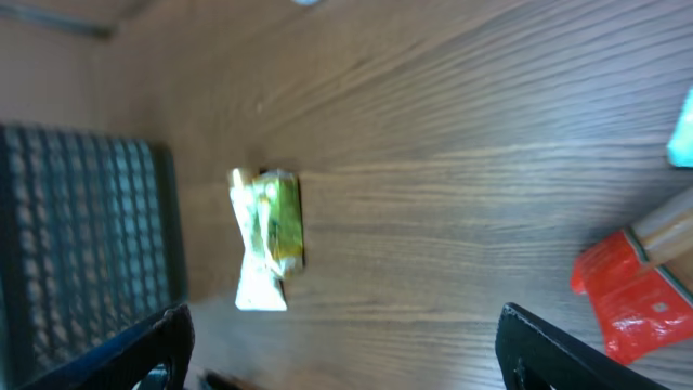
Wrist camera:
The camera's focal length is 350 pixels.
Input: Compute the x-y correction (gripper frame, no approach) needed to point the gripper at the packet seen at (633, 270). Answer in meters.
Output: 0.189 m right, then 0.068 m down
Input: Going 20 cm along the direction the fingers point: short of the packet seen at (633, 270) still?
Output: No
